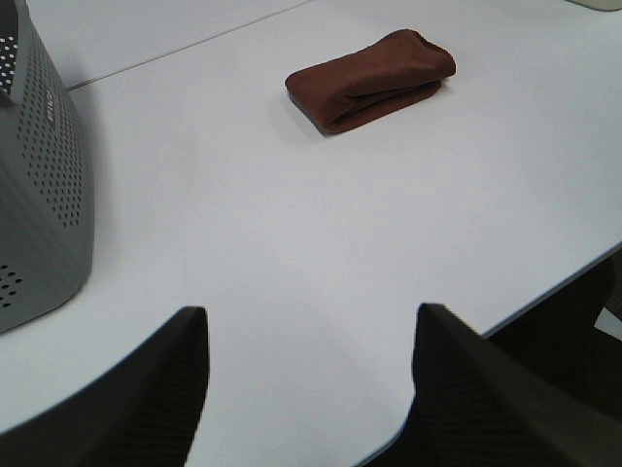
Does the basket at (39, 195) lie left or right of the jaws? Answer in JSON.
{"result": "left"}
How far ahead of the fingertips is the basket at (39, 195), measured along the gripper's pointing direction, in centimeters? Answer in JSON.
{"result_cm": 26.2}
